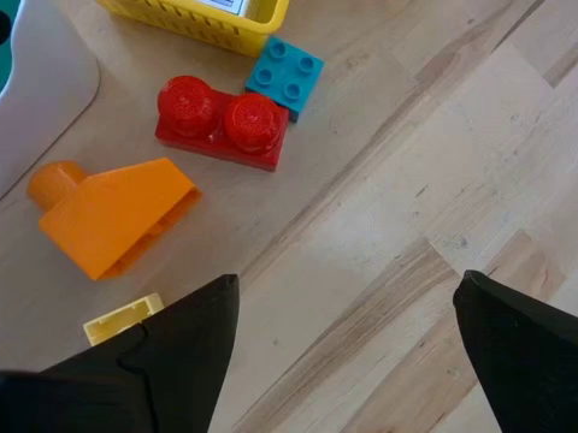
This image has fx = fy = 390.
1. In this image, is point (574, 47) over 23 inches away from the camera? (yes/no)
No.
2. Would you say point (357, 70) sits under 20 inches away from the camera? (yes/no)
Yes.
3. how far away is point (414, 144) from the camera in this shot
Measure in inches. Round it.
Point (414, 144) sits about 9 inches away.
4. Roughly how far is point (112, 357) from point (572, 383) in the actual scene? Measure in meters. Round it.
Straight line: 0.07 meters.
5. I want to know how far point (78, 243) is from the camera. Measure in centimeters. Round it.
It's roughly 18 centimeters from the lens.
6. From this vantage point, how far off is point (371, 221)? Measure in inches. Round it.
Its depth is about 9 inches.
